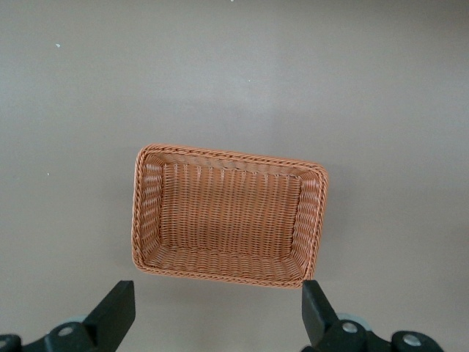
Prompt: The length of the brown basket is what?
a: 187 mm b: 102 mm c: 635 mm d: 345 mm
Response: d

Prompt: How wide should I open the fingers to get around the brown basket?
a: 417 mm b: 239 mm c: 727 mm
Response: b

